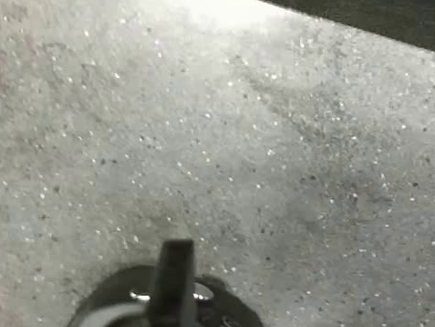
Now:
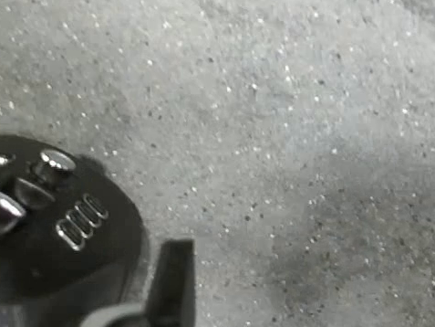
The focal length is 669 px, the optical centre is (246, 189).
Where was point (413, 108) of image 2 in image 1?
out of view
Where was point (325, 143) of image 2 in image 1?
[423, 237]
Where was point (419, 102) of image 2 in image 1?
out of view
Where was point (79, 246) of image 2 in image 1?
out of view
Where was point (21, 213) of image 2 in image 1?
out of view
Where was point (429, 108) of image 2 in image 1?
out of view
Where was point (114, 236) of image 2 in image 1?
out of view
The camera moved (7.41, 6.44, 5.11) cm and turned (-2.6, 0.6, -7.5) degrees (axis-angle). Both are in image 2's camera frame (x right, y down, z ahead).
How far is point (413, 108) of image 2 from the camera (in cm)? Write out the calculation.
Same point in image 1: out of view, so can't triangulate
Estimated depth: about 47.5 cm
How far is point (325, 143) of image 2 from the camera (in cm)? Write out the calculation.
Same point in image 1: (423, 237)
Lens distortion: small
With the camera's turn undone = (423, 237) rotated by (2.6, -0.6, 7.5) degrees = (409, 229)
Disparity in y = 229 - 143 = 86 px
Pixels from centre = 229 - 189 = 40 px
Depth = (focal length * move down - pixels from centre * move ahead) / disparity = (669 * 6.44 - 40 * 5.11) / 86 = (4308.36 - 204.4) / 86 = 4103.96 / 86 = 47.7 cm
